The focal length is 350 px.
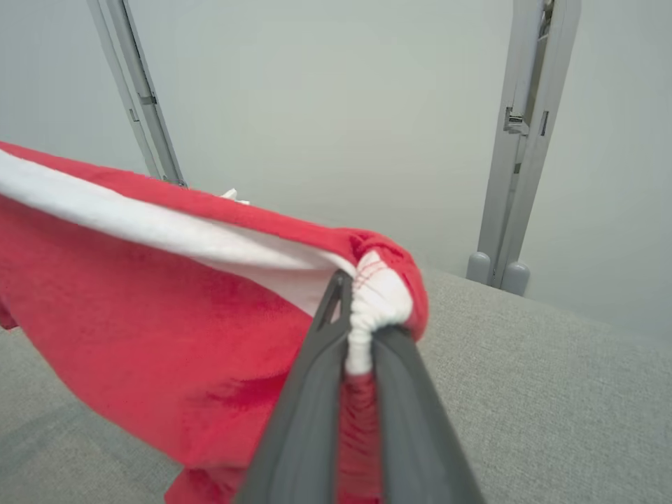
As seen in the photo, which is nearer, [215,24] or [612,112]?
[612,112]

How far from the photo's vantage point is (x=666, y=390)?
9.94 inches

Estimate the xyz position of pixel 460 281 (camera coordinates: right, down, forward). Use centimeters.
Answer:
(14.7, 3.4, 40.2)

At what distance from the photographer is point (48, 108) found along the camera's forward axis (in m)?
0.860

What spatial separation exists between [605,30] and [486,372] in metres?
0.455

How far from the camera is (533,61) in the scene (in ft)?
1.554

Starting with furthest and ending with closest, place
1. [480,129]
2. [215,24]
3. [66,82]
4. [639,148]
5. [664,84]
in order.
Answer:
[66,82], [215,24], [480,129], [639,148], [664,84]

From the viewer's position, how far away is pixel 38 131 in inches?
34.20

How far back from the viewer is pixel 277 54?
712 millimetres

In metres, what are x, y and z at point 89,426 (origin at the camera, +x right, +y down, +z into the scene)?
(-0.193, 0.137, 0.271)

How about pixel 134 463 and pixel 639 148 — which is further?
pixel 639 148

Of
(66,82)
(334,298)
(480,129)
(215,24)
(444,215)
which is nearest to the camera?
(334,298)

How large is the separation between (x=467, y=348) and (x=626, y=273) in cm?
40.5

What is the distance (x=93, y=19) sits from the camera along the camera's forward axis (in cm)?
83.8

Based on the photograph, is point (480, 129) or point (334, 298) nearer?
point (334, 298)

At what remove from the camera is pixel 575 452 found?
0.218m

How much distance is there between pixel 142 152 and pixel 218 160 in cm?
25.9

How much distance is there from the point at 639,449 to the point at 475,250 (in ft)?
1.528

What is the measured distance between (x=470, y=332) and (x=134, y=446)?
0.287m

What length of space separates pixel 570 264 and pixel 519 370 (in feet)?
1.260

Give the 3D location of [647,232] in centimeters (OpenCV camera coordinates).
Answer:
(45.3, -2.8, 47.8)

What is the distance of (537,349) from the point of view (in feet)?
0.975

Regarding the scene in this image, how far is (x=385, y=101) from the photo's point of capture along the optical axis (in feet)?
2.051
